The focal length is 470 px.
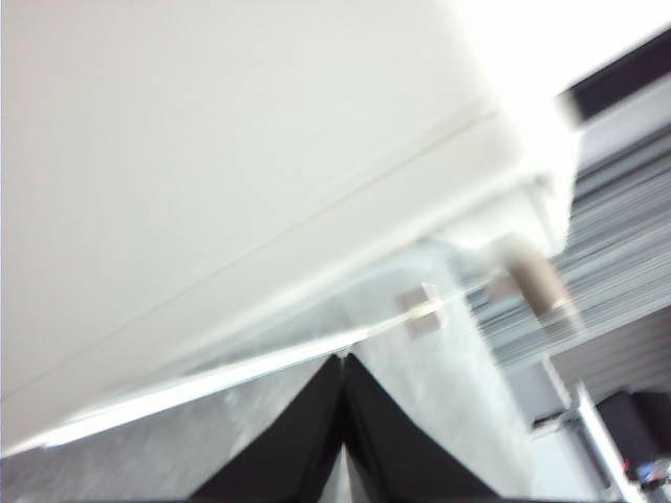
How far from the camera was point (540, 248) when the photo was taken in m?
0.18

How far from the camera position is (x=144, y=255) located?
10.6cm

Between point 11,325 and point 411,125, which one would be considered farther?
point 11,325

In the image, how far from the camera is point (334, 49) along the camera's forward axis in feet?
0.29

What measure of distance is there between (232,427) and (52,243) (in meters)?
0.20

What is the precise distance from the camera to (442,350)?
72.1 cm

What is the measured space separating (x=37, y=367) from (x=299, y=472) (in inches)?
3.27

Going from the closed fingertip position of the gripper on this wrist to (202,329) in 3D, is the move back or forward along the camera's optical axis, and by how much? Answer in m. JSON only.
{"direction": "back", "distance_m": 0.021}

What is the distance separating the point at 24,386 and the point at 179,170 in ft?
0.23

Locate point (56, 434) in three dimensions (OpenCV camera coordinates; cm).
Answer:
(-7.3, 4.6, 12.1)

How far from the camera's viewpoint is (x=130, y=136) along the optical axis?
107 millimetres

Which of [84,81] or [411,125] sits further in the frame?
[84,81]

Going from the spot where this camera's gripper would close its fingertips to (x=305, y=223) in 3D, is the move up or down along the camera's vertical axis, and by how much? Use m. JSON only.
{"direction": "up", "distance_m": 0.035}

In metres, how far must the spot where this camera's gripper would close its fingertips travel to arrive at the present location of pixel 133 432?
0.15

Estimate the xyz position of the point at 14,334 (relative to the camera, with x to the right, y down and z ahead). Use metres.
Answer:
(-0.084, 0.021, 0.122)

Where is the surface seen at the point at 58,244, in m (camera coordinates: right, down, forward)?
(-0.069, -0.002, 0.116)

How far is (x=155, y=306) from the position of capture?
0.11 metres

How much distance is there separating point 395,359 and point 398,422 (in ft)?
1.54

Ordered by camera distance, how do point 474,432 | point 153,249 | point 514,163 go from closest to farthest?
point 514,163
point 153,249
point 474,432

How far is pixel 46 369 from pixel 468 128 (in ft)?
0.37

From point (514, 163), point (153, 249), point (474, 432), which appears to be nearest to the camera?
point (514, 163)

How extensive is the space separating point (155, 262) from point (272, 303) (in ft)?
0.10

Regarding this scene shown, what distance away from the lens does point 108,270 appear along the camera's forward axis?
0.11 metres

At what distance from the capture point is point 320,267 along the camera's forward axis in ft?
0.30

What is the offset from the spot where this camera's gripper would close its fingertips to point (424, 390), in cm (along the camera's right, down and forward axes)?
(9.6, 13.7, 45.1)

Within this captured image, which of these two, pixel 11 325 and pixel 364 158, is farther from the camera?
pixel 11 325

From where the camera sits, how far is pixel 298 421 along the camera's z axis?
3.45 inches
